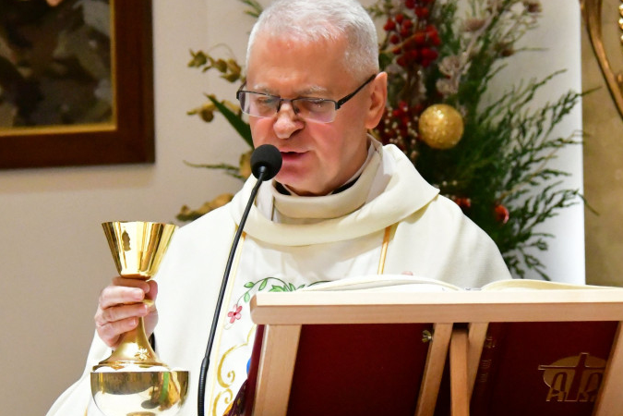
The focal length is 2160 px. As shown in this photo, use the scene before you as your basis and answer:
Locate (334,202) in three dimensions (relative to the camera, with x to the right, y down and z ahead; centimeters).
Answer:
(6, -1, 561)

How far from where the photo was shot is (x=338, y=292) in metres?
2.97

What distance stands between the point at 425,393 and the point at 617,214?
453 centimetres

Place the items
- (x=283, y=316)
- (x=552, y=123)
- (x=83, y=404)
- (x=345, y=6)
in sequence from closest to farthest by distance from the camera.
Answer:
1. (x=283, y=316)
2. (x=83, y=404)
3. (x=345, y=6)
4. (x=552, y=123)

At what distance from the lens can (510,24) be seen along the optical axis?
8.00 metres

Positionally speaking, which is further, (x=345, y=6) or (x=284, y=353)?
(x=345, y=6)

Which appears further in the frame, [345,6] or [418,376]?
[345,6]

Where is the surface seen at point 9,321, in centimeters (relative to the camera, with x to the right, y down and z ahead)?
(-122, 46, 877)

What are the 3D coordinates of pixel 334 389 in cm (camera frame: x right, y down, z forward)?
(3, 27, 317)

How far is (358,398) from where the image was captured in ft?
10.6

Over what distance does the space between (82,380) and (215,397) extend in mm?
627

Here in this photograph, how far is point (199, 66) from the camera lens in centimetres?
821

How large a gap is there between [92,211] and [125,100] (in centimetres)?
46

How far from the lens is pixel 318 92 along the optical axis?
5.33 m

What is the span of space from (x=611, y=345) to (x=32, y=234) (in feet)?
19.1

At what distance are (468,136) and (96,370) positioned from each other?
4201 millimetres

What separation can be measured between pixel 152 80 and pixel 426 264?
133 inches

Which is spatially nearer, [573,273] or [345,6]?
[345,6]

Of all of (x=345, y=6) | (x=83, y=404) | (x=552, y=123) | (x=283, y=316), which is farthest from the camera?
(x=552, y=123)

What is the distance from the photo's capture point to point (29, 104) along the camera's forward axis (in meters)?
8.91

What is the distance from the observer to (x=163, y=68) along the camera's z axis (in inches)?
343

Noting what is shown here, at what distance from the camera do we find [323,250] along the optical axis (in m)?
5.59

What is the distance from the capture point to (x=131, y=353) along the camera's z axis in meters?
3.54
